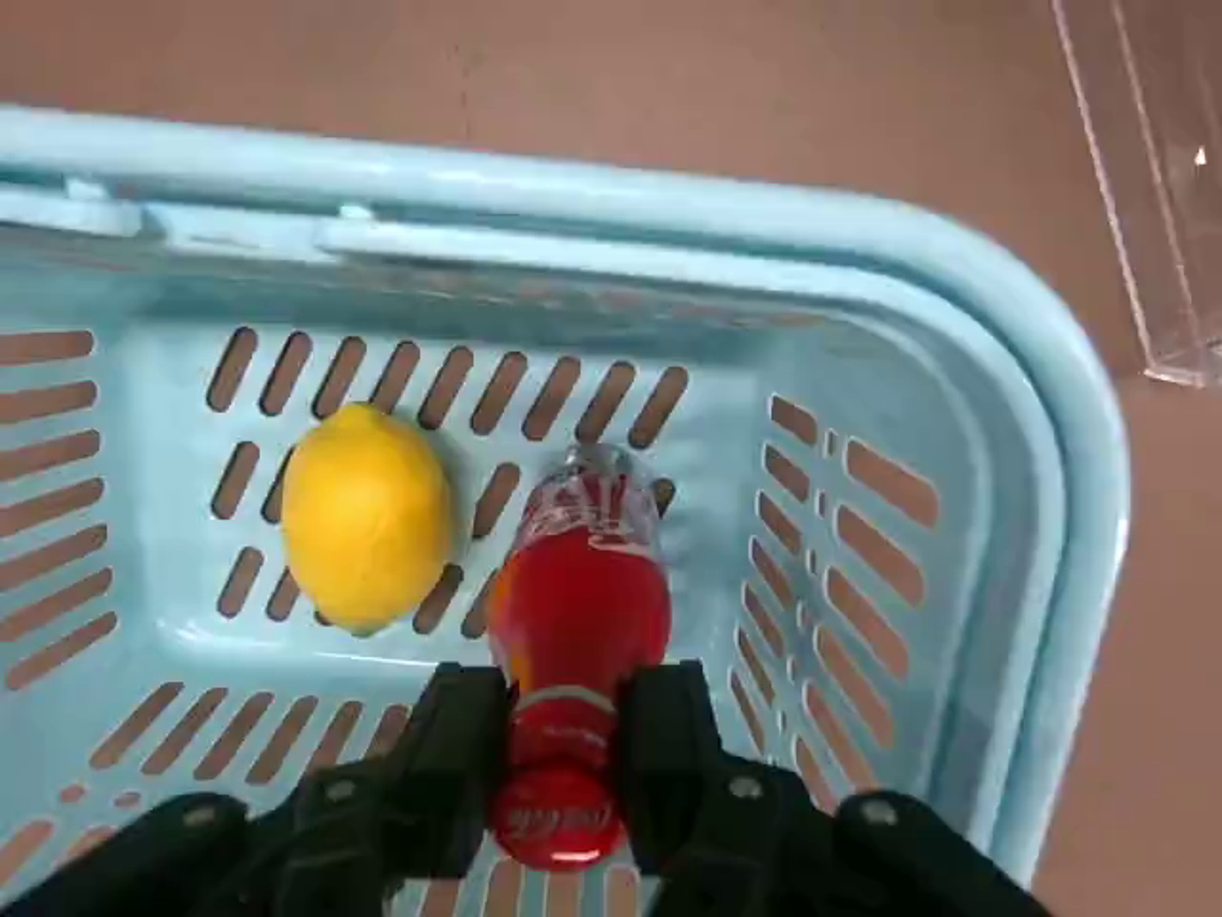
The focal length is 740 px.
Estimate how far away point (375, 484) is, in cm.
25.5
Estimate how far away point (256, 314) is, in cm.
29.4
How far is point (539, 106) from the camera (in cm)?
27.6
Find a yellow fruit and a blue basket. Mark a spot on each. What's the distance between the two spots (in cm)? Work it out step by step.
Yellow fruit: pixel (365, 516), depth ≈ 25.4 cm
Blue basket: pixel (1047, 411), depth ≈ 12.7 cm
Gap across the image ≈ 16.3 cm
Depth gap = 25.4 - 12.7 = 12.7 cm
Total distance = √(gap across the image² + depth gap²) = √(16.3² + 12.7²) = 20.7 cm
